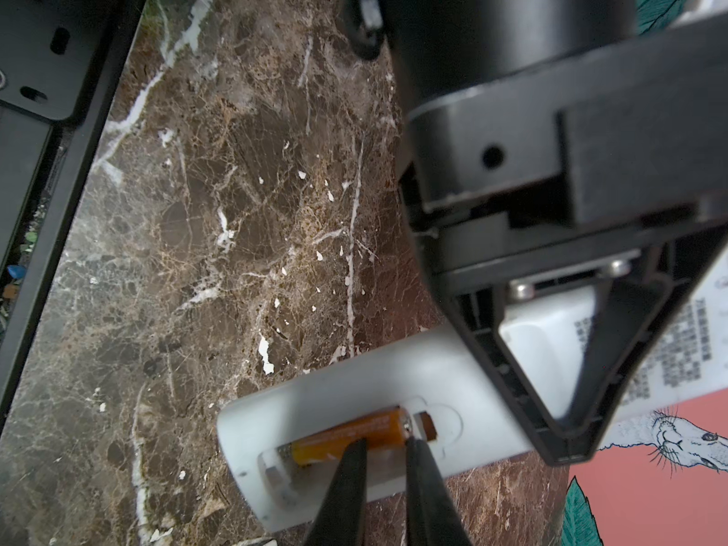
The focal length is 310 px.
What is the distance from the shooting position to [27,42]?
0.646 ft

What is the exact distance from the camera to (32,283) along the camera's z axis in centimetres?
20.1

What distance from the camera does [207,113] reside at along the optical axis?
24.7cm

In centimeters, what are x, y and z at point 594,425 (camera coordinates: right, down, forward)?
(7.3, 4.5, 9.0)

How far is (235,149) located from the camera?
0.257m

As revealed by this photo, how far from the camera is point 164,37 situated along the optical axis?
23.5 cm

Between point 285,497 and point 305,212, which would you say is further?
point 305,212

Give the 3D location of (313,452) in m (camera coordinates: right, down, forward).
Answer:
(-0.016, 0.056, 0.101)

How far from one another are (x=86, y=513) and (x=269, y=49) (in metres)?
0.346

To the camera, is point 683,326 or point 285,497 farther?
point 285,497

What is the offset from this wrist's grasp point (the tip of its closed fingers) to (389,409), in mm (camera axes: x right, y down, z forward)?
(3, -12, 6)

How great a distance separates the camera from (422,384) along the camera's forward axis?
9.6cm

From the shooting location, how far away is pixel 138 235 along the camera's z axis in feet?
0.739

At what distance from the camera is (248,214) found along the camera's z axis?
0.854 feet

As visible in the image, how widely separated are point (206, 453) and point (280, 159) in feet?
0.757

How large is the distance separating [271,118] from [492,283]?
0.263m

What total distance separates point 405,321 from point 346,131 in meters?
0.193

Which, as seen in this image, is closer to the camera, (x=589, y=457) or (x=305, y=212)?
(x=589, y=457)

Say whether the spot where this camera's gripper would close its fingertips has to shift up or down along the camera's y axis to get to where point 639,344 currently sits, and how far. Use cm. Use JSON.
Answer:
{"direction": "up", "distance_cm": 3.5}

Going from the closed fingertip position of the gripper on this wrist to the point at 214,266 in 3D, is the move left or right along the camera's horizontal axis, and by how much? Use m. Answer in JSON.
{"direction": "left", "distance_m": 0.121}

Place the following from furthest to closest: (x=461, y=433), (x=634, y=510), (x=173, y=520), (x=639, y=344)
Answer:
(x=634, y=510) → (x=173, y=520) → (x=461, y=433) → (x=639, y=344)

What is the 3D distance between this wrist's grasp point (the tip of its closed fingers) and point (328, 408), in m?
0.022

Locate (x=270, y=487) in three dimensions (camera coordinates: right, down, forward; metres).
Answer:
(-0.032, 0.069, 0.106)

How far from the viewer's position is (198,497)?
239 mm

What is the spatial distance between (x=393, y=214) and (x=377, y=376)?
25.0cm

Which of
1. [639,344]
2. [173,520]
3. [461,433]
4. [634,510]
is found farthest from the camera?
[634,510]
